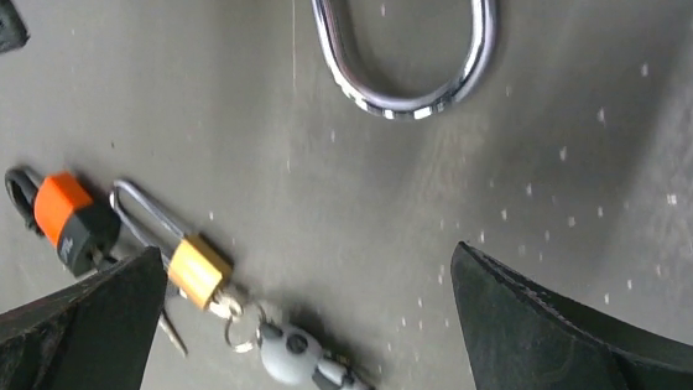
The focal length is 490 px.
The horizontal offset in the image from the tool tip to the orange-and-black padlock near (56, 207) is 13.3 centimetres to the left.
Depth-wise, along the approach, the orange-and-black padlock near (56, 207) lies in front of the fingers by 7.3 centimetres.
